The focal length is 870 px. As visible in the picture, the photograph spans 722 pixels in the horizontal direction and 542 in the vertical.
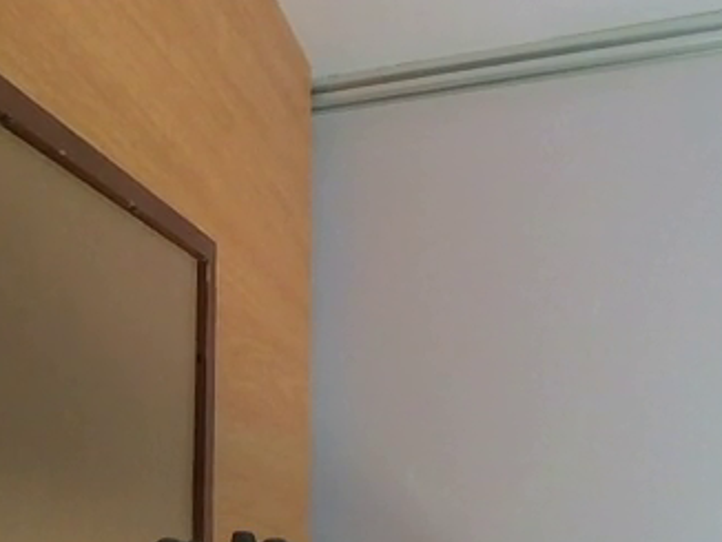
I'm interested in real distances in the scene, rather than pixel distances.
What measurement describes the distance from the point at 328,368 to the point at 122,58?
44.1 cm

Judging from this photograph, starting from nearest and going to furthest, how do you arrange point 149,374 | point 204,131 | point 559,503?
point 149,374 < point 204,131 < point 559,503

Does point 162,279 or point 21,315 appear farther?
point 162,279

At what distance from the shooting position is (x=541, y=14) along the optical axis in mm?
873

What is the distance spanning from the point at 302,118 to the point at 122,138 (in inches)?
16.90

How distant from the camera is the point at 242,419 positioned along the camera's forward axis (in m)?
0.63

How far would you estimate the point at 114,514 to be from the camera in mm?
415

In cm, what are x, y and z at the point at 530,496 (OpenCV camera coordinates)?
(14.4, 19.7, 78.4)

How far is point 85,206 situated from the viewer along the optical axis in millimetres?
418

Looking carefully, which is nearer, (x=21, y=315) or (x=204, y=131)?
(x=21, y=315)

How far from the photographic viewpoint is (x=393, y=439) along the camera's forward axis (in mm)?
821

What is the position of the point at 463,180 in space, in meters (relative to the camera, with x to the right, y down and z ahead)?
(0.100, -0.091, 0.901)

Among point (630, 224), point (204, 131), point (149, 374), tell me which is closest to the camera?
point (149, 374)

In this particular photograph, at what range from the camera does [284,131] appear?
0.82m

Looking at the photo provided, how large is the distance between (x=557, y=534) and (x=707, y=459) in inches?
5.39

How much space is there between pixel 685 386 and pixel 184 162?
482 millimetres

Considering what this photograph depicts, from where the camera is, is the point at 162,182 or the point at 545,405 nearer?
the point at 162,182

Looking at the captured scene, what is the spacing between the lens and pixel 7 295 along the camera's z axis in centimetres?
34.5

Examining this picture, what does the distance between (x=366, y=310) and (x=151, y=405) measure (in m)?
0.42

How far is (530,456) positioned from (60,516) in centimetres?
51.4

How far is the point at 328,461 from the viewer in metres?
0.82

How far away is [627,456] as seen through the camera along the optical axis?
78.1cm

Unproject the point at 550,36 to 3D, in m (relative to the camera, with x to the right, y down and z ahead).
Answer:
(0.184, -0.234, 0.907)
